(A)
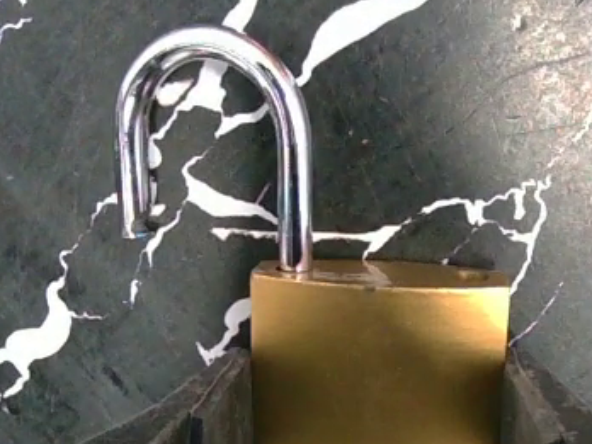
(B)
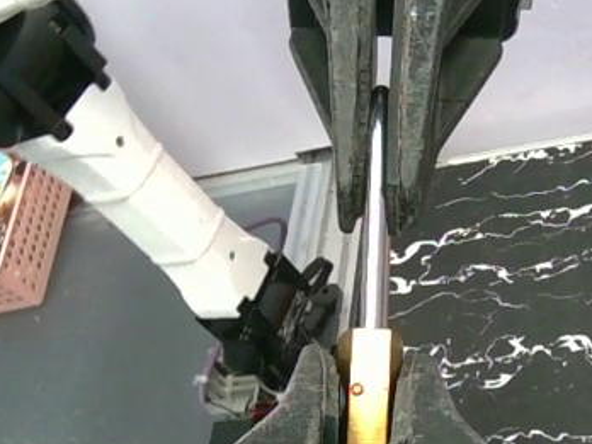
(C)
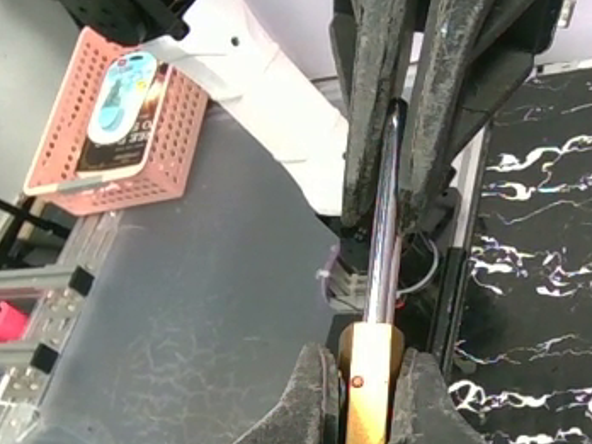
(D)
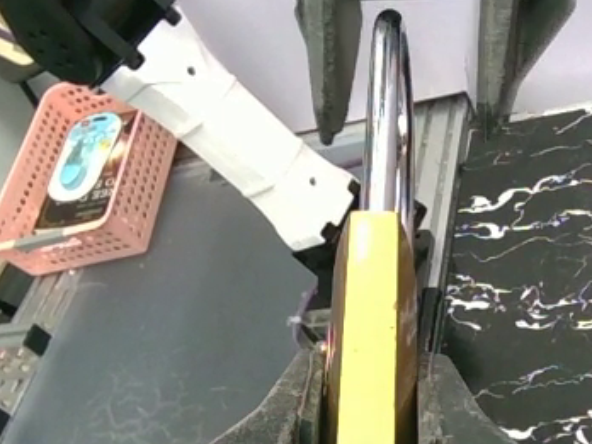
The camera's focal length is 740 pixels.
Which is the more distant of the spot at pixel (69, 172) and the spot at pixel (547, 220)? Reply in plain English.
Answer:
The spot at pixel (69, 172) lies farther out.
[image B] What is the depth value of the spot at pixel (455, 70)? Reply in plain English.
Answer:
I'd estimate 0.183 m.
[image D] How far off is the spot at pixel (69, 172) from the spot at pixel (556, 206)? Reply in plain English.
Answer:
About 0.667 m.
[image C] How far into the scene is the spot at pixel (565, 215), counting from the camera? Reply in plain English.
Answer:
0.662 m or so.
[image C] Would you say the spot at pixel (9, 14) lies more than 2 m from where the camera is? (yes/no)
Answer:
Yes
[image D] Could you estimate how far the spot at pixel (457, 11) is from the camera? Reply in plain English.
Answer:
Depth: 0.783 m.
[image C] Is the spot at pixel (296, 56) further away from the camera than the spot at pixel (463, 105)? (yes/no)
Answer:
Yes
